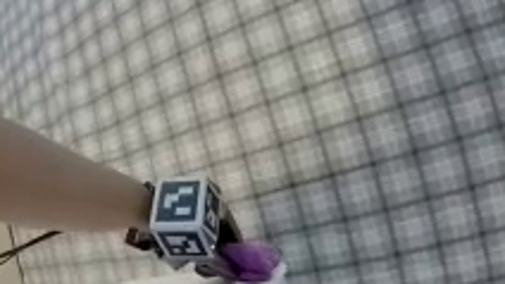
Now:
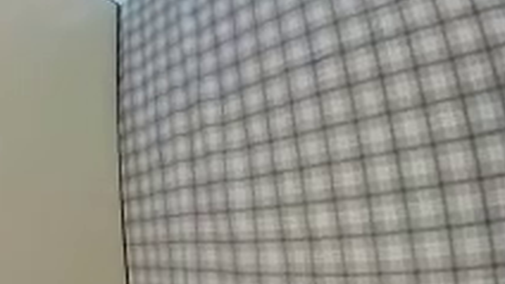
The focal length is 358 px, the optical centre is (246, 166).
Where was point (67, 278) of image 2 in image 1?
out of view
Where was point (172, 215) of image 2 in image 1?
hidden
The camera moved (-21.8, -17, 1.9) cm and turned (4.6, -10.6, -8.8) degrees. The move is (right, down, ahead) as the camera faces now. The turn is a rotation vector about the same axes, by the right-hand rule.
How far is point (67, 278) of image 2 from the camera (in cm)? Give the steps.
Same point in image 1: out of view, so can't triangulate
Depth: about 104.7 cm
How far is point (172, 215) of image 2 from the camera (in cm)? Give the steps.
Same point in image 1: hidden, so can't triangulate
Depth: about 110.9 cm
